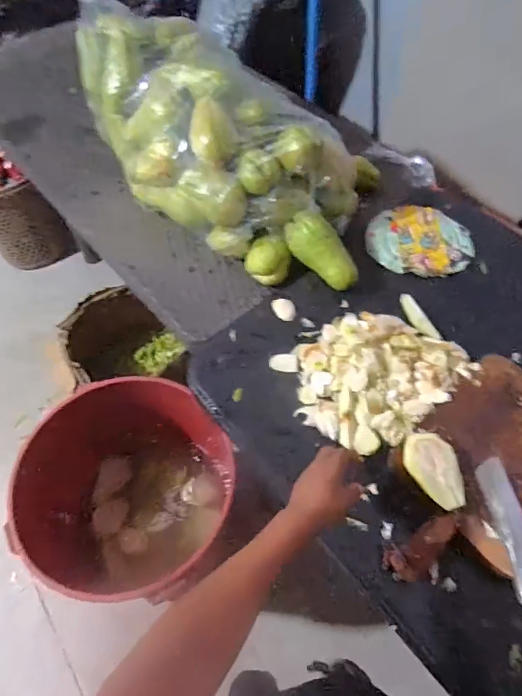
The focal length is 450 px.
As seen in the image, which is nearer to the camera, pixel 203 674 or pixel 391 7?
pixel 203 674

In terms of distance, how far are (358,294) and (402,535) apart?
55.7 centimetres

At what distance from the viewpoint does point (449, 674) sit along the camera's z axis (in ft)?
1.925

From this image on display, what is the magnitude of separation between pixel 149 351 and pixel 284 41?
1156 mm

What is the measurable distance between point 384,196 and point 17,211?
138.7cm

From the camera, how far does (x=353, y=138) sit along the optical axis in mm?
2004

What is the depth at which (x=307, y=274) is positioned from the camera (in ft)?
2.937

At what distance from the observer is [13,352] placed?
2.207 meters

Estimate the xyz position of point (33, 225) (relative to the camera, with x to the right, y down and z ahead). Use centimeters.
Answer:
(-89.5, -48.2, 175.1)

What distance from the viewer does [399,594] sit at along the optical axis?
625mm

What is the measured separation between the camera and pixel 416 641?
1.985 feet

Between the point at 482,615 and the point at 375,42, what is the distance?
1.903 meters

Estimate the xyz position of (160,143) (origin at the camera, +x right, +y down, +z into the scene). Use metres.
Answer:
(-0.190, -0.389, 0.847)

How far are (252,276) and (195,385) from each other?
0.283 m

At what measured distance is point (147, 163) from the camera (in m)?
0.865

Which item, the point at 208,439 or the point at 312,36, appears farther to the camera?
the point at 312,36

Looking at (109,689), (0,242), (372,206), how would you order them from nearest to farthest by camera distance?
(109,689)
(372,206)
(0,242)

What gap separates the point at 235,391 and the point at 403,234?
505 mm

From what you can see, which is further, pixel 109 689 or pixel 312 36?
pixel 312 36

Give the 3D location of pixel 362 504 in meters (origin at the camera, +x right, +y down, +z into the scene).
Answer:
(0.155, 0.240, 0.681)

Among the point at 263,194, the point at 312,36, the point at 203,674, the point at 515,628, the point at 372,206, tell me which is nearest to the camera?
the point at 203,674

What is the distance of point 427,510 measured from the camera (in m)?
0.643

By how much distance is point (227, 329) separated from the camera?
0.850 metres
